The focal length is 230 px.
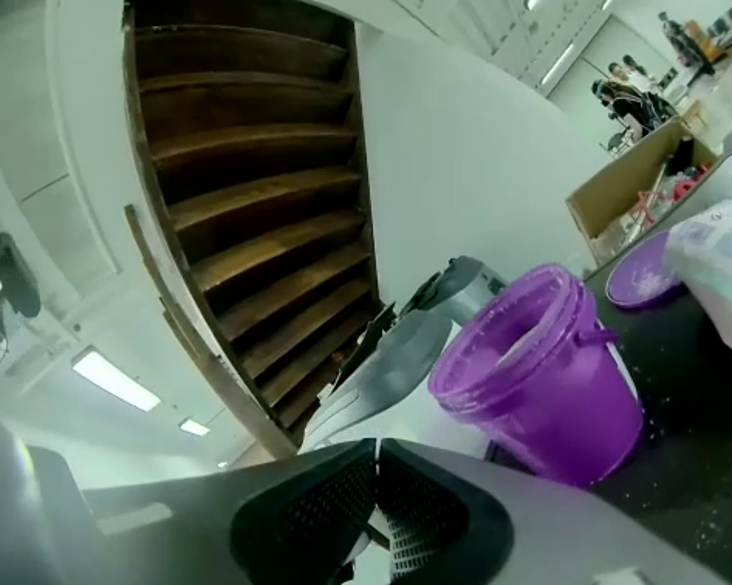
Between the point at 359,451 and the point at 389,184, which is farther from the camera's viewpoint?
the point at 389,184

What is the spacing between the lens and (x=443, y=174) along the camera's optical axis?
51.48 inches

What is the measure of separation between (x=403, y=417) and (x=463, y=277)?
79.6 cm

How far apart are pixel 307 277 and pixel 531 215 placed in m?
1.389

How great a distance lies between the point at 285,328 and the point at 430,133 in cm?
149.3

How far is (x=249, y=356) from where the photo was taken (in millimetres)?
1311

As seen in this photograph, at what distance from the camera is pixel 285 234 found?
1336 millimetres

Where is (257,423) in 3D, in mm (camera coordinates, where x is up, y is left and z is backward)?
(-820, 716, -1300)

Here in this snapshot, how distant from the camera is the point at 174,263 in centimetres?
87.0

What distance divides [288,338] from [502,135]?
5.660 ft

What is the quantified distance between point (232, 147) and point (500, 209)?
1420mm

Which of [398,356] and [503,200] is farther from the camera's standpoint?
[503,200]

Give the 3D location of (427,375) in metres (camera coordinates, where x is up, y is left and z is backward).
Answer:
(-0.174, -0.131, -0.463)

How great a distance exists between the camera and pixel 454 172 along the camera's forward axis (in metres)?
1.273

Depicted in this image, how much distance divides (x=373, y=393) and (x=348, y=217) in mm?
1401

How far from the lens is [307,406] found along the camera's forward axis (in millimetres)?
1563

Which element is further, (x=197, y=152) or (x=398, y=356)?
(x=197, y=152)

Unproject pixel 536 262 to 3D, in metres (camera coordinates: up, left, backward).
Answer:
(0.209, -1.009, -1.206)

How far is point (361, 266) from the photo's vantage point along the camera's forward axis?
1860mm

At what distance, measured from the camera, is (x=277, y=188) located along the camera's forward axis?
1.199m

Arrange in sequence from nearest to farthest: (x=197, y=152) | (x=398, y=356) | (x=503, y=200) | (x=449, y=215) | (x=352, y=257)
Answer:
(x=398, y=356) → (x=197, y=152) → (x=503, y=200) → (x=449, y=215) → (x=352, y=257)

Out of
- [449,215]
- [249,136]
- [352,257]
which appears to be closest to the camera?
[249,136]

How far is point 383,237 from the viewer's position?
67.70 inches
